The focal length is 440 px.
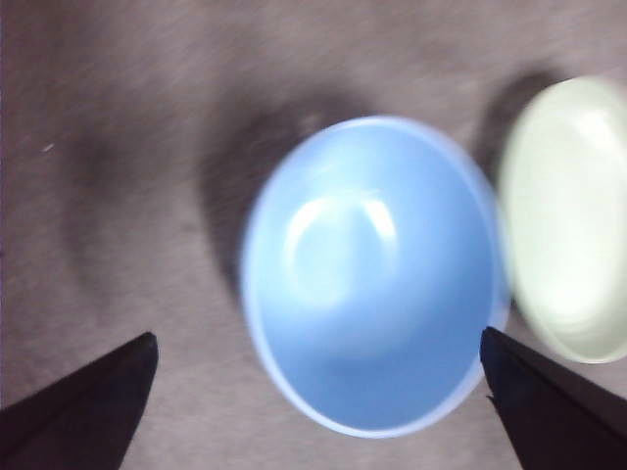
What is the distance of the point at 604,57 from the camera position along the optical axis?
1.220 feet

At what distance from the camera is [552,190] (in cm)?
32.4

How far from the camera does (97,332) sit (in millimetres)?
190

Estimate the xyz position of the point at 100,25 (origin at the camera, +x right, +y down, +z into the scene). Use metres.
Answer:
(-0.096, -0.091, 0.194)

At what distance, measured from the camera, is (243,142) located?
8.74 inches

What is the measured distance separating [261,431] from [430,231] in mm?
138

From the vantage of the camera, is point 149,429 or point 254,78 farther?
point 254,78

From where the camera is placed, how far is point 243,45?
0.224 metres

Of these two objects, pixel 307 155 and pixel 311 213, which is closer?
pixel 307 155

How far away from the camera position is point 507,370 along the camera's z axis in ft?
0.344

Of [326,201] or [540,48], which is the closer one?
[326,201]

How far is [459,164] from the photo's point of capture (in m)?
0.221

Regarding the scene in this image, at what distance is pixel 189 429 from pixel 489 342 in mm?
151

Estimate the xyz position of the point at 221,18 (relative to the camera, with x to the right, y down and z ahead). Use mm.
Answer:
(-48, -107, 219)

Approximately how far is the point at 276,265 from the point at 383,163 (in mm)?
74

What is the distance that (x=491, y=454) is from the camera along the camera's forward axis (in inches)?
11.67

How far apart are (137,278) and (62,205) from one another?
43 mm

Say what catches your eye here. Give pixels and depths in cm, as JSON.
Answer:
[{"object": "glossy round blue bowl", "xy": [367, 279], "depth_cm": 24.4}]
